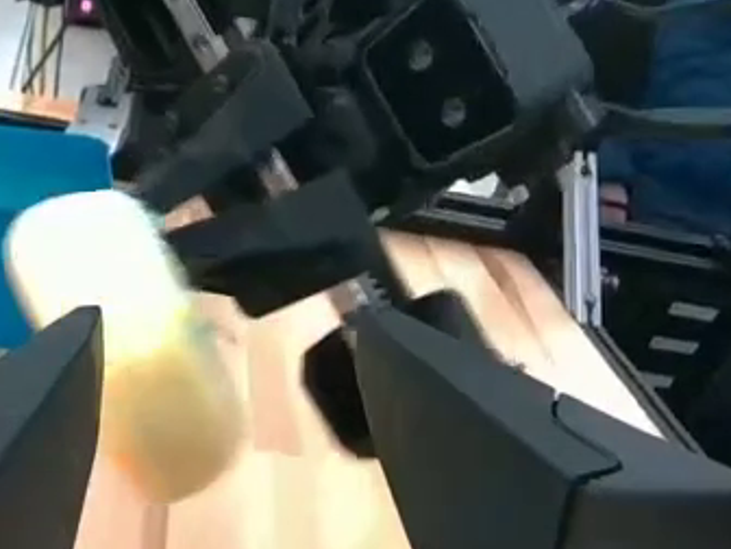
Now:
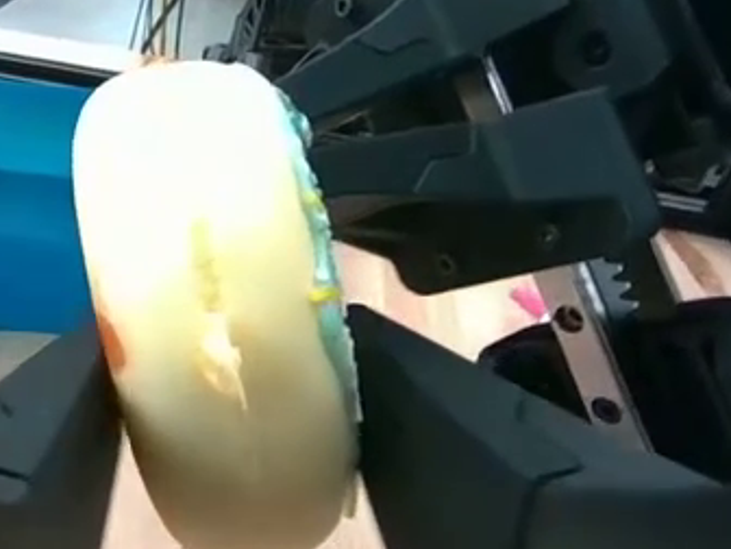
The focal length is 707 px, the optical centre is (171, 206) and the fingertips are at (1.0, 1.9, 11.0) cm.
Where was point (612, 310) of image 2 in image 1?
[377, 307]
